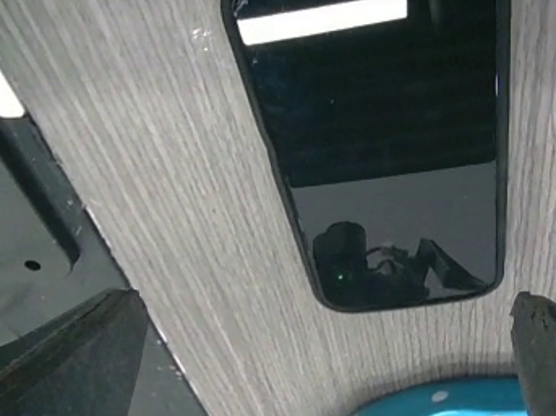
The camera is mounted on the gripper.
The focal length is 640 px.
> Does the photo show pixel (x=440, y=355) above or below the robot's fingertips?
Pixel (x=440, y=355) appears below the robot's fingertips in the photo.
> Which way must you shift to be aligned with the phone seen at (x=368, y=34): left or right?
To line up with the phone seen at (x=368, y=34), the gripper must shift right.
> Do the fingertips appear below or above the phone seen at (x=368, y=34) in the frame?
The fingertips appear below the phone seen at (x=368, y=34) in the frame.
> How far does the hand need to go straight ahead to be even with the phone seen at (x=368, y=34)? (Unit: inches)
Ignoring sideways offset, the phone seen at (x=368, y=34) is ahead of the fingertips along the gripper's pointing direction by 2.7 in.
